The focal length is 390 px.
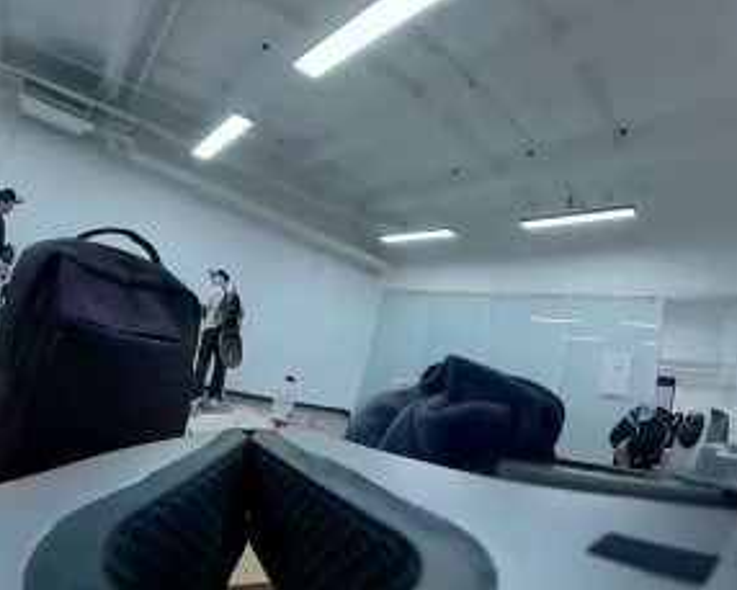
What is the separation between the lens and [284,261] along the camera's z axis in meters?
5.97

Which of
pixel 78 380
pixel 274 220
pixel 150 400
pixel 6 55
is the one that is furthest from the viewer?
pixel 274 220

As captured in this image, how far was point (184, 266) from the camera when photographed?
15.808 feet

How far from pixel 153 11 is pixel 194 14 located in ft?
1.29

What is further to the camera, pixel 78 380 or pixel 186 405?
pixel 186 405

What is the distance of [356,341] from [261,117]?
13.508 ft

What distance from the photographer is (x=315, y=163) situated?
18.332 feet

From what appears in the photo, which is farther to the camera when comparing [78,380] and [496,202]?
[496,202]

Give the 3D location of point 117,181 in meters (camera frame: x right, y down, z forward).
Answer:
(-3.164, -1.436, 4.132)

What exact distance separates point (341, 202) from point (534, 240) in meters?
2.96

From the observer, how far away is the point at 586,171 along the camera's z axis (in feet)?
14.86

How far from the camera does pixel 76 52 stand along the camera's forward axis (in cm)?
296.9

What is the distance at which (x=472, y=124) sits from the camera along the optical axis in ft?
13.81

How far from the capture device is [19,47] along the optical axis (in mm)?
2706

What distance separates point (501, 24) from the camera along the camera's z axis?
275.7 centimetres

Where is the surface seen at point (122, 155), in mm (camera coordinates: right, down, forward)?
(-3140, -1810, 4163)

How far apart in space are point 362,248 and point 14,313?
6362 mm

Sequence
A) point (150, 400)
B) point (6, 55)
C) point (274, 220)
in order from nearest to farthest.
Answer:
point (150, 400)
point (6, 55)
point (274, 220)

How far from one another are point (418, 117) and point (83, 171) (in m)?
4.17

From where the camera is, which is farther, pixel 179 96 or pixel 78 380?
pixel 179 96

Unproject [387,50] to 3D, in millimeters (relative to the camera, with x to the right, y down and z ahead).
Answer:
(282, -2180, 3198)

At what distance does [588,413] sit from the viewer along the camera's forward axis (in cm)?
469.9

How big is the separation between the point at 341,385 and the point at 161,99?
17.381 ft
